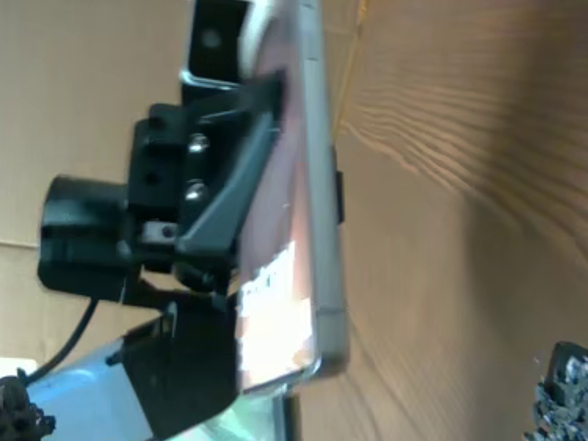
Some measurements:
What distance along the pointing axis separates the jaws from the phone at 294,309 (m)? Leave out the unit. 0.035
